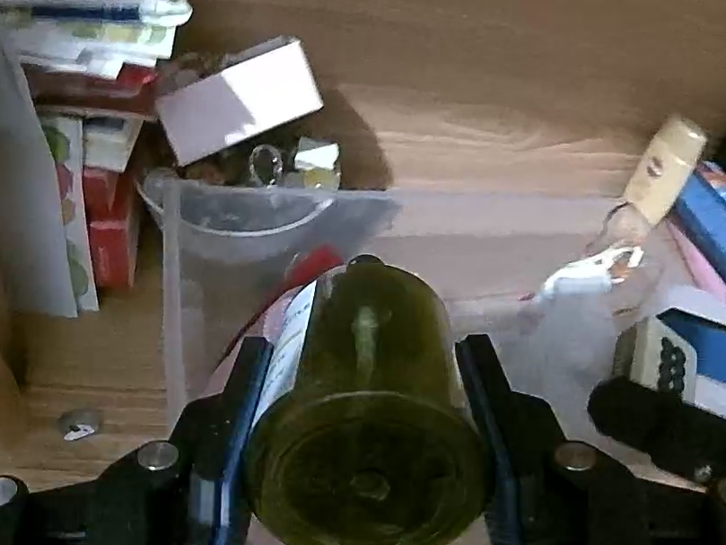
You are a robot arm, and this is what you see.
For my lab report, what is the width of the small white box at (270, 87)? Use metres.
Approximately 0.033 metres.
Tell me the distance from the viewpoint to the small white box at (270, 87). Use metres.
The small white box at (270, 87) sits about 0.238 metres away.
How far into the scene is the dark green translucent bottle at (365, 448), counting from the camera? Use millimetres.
Depth: 76 millimetres.
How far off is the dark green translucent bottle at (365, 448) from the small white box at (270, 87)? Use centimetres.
Just about 19.0 centimetres.
